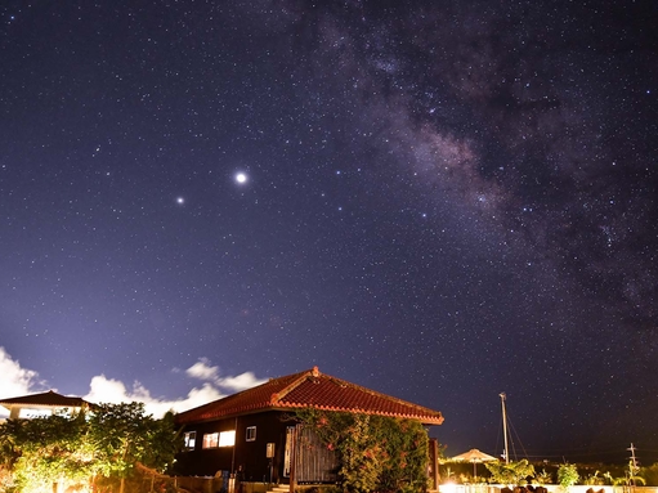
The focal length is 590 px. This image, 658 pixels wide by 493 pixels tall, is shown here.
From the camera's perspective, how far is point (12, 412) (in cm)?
3635

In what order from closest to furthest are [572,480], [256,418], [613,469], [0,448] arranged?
[0,448]
[256,418]
[572,480]
[613,469]

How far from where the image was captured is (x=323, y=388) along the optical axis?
21680 mm

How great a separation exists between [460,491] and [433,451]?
29.1 feet

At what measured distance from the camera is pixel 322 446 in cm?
1903

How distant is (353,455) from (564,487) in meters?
12.9

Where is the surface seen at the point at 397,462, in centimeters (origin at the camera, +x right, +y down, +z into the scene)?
(228, 722, 1949)

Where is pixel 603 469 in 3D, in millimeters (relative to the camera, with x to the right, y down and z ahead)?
(17212, 14021, 36020)

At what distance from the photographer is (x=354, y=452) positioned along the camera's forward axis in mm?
18928

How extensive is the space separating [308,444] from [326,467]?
3.07ft

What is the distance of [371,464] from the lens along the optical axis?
19.0m

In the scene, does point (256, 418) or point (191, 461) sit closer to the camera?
point (256, 418)

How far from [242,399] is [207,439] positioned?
3217 mm

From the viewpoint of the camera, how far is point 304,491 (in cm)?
1791

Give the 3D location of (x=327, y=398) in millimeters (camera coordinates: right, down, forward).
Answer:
(-26, 5251, 20294)

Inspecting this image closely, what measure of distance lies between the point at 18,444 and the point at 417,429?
12.3m

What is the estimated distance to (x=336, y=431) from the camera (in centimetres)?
1915

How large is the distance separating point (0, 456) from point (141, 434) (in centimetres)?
372

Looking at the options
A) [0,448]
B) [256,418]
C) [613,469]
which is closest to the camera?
[0,448]

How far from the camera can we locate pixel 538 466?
40114 millimetres

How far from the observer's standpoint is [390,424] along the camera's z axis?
19935 millimetres

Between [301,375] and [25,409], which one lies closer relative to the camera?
[301,375]

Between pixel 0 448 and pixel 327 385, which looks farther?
pixel 327 385
